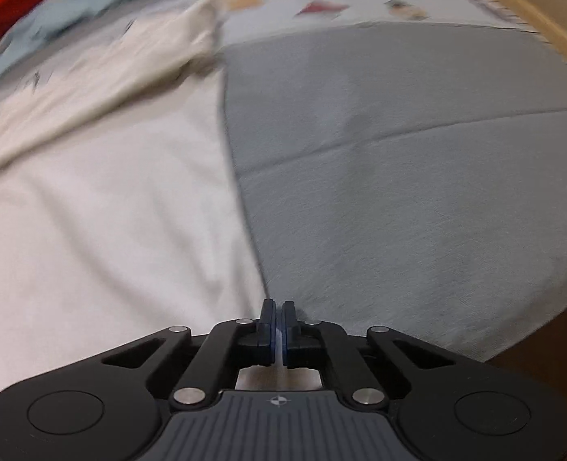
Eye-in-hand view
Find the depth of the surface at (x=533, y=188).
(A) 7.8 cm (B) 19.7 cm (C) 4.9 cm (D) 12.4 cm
(B) 19.7 cm

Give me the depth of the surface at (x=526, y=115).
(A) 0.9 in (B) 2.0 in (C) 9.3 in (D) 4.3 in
(C) 9.3 in

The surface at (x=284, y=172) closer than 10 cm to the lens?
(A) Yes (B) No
(B) No

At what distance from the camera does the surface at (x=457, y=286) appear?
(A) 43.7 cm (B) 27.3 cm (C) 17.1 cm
(C) 17.1 cm

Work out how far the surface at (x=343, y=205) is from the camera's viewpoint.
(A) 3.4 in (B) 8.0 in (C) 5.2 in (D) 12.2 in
(B) 8.0 in

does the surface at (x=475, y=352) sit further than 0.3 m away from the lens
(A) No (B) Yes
(A) No

